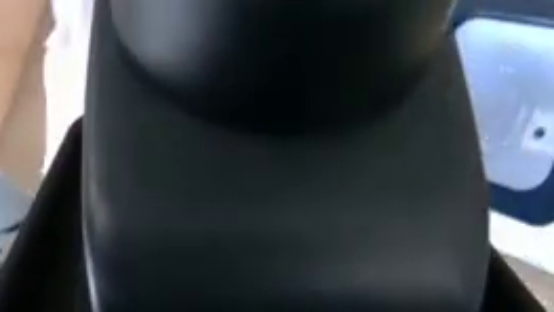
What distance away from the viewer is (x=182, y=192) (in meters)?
0.065

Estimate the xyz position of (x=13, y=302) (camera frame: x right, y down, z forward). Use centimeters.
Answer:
(-3.4, 1.9, 8.4)

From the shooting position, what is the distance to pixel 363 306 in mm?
69

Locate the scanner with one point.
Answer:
[552, 133]

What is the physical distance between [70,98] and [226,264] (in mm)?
455

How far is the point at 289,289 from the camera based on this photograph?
2.64 inches

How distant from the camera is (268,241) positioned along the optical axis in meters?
0.066

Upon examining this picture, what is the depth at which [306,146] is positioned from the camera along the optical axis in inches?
2.77

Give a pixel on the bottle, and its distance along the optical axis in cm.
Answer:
(287, 100), 6.6 cm

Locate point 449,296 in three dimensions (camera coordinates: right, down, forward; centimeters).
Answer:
(1.6, 1.4, 7.0)

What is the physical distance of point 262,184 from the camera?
0.221 ft

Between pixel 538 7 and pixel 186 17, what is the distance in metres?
0.286

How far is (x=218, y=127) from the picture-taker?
69mm

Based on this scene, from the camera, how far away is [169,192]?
65 millimetres

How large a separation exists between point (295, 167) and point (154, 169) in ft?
0.046

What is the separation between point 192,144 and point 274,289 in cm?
1.6
